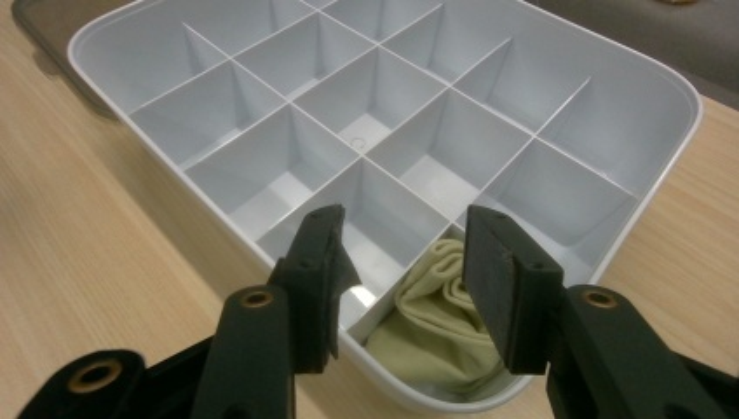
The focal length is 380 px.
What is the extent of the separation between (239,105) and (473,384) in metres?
0.240

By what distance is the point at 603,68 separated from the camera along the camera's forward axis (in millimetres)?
230

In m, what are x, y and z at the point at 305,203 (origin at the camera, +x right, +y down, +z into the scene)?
(-0.033, -0.003, 0.200)

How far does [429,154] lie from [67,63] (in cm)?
32.4

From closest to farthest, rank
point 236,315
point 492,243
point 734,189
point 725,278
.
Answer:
point 236,315, point 492,243, point 725,278, point 734,189

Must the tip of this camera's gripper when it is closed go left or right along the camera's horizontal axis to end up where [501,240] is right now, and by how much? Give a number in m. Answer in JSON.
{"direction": "right", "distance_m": 0.019}

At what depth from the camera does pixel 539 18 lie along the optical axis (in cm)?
24.2

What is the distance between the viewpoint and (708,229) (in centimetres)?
24.8

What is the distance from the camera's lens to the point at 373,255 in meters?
0.236

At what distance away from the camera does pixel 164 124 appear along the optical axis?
25.0cm

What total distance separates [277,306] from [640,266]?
0.827 ft

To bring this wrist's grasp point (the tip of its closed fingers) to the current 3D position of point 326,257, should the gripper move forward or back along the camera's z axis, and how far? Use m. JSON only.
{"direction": "back", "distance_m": 0.035}

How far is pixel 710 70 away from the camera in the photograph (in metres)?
1.103

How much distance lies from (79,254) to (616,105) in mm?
352

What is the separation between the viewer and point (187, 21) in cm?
27.1

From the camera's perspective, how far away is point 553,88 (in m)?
0.259

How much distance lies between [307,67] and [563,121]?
0.195m

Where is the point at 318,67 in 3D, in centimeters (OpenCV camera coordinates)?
(-4.2, -11.7, 31.3)

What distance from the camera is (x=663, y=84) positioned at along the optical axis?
0.213 metres

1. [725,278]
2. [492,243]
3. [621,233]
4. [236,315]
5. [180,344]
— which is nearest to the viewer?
[236,315]

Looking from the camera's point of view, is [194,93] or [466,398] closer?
[466,398]

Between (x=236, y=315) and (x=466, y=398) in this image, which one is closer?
(x=236, y=315)

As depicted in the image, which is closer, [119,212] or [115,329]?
[115,329]

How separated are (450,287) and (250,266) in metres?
0.129

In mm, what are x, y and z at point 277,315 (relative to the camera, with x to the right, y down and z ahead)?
(-15, 18, 63)

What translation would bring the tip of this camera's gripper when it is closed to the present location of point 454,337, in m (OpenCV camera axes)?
(0.028, 0.048, 0.049)

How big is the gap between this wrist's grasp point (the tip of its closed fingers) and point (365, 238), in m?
0.130
